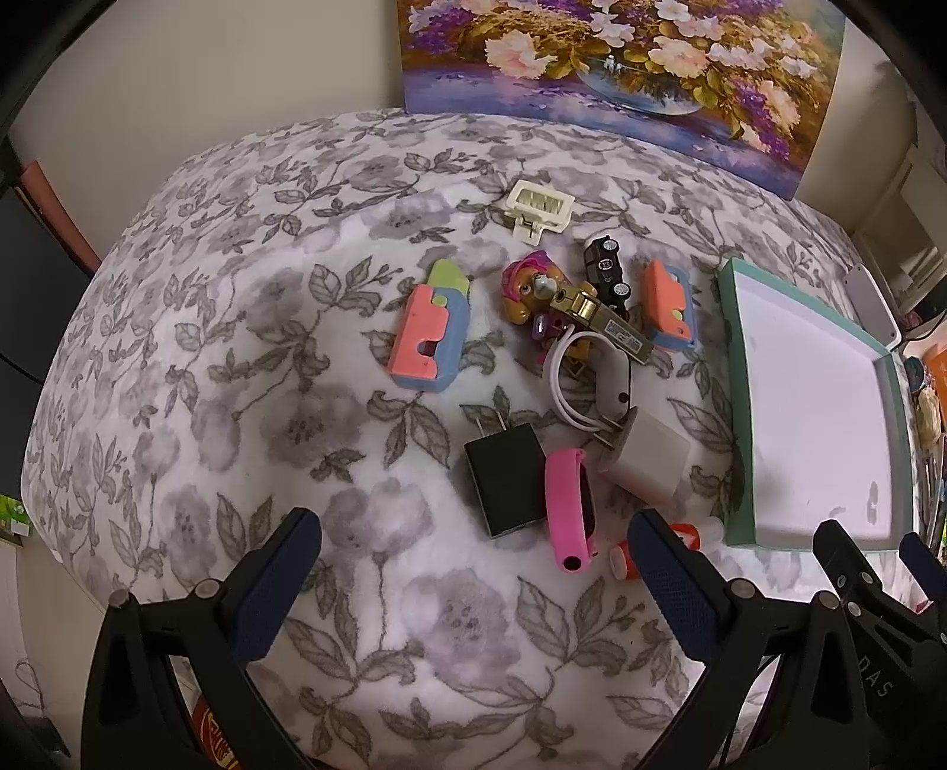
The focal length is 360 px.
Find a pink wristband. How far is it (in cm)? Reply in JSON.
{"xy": [570, 508], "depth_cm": 15.4}
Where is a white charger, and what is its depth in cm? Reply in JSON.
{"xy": [648, 459], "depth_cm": 17.8}
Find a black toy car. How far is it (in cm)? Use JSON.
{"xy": [607, 270], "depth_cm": 22.5}
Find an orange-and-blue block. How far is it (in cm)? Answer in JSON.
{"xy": [669, 305], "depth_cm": 22.4}
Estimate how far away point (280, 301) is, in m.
0.258
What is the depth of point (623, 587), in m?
0.179
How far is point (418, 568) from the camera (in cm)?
18.7
